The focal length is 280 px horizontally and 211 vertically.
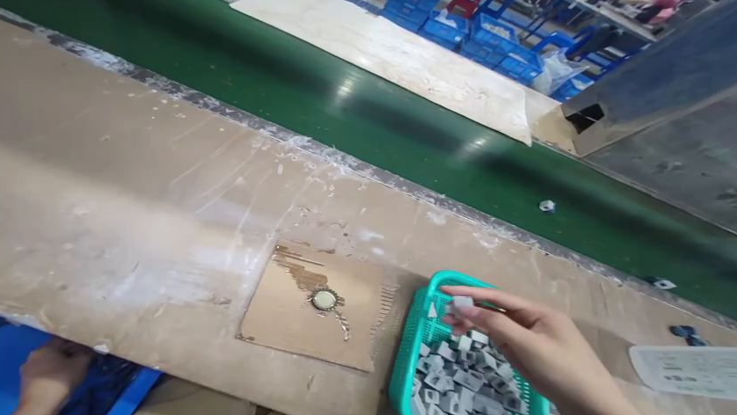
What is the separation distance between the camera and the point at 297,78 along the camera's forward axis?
55.0 cm

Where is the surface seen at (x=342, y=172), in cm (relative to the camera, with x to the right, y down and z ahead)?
(-4.2, -7.1, 44.8)

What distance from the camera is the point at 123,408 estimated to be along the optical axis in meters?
0.222

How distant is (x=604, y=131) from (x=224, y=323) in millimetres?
1064

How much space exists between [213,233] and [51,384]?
0.285m

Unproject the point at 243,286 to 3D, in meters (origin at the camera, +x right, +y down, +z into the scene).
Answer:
(-0.134, 0.113, 0.274)

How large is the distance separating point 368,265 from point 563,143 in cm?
83.3

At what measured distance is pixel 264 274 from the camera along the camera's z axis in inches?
11.49

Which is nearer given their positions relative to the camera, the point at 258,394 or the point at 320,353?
the point at 258,394

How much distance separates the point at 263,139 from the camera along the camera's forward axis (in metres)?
0.415

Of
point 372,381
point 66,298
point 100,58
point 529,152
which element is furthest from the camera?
point 529,152

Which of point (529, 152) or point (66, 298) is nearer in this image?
point (66, 298)

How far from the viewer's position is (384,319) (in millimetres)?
323

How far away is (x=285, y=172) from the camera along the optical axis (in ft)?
1.302

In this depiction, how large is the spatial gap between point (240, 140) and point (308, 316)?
1.089 ft

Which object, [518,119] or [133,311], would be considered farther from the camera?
[518,119]

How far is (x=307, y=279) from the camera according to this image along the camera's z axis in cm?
30.9

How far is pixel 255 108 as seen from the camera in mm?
446

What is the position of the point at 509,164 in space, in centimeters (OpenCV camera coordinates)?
(28.9, -11.7, 70.9)

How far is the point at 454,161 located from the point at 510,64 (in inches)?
121.50

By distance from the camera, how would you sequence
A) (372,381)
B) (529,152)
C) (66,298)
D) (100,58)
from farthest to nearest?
(529,152) > (100,58) > (372,381) > (66,298)

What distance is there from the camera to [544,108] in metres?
1.110

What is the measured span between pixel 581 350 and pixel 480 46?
3425mm
